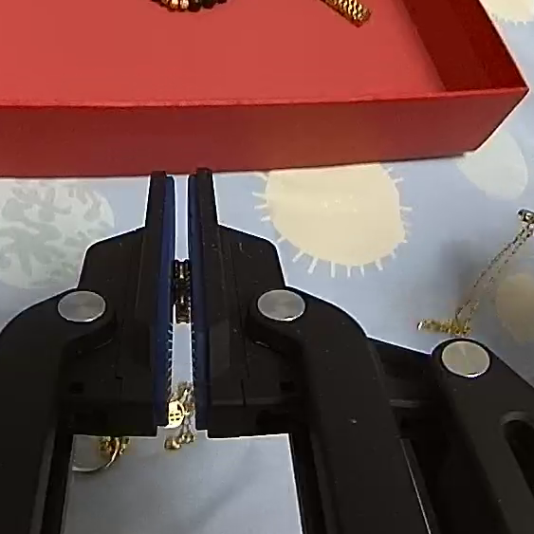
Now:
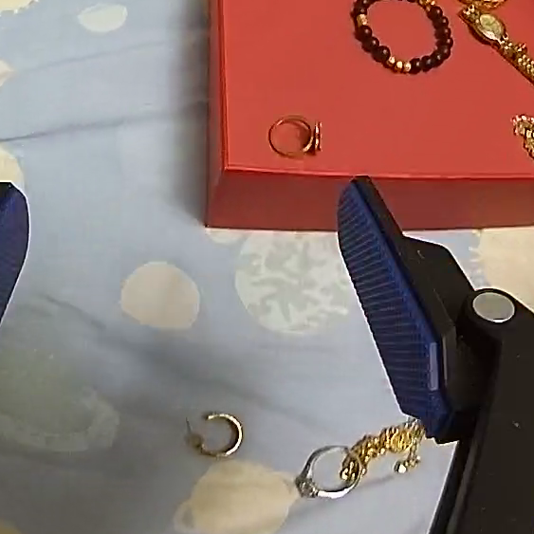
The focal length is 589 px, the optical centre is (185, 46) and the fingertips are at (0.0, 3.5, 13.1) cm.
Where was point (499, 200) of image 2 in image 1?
[288, 136]
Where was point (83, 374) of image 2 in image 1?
out of view
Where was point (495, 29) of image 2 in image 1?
out of view
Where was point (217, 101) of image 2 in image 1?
out of view
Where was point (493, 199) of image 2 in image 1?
[280, 135]
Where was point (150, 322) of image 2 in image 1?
out of view
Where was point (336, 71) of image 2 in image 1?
[105, 13]
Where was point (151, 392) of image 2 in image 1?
out of view
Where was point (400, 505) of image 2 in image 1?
[172, 487]
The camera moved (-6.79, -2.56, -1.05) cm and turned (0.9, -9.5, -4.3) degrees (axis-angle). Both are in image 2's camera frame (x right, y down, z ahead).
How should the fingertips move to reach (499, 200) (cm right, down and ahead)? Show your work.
Same point in image 1: (288, 136)
Lens distortion: too large to triangulate
Estimated depth ≈ 21.3 cm
Right of the camera ≈ 13.0 cm
Down from the camera ≈ 6.4 cm
From the fingertips = (right, down, depth) - fingertips = (13.0, 6.4, 21.3) - (0.0, 3.5, 13.1) = (13.0, 2.9, 8.2) cm
Between the fingers? no
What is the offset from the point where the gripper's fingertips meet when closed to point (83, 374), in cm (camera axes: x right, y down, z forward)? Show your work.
Same point in image 1: out of view, so can't triangulate
Estimated depth ≈ 18.2 cm
Right of the camera ≈ -3.6 cm
Down from the camera ≈ 11.5 cm
From the fingertips = (right, down, depth) - fingertips = (-3.6, 11.5, 18.2) - (0.0, 3.5, 13.1) = (-3.6, 8.0, 5.1) cm
Between the fingers? no
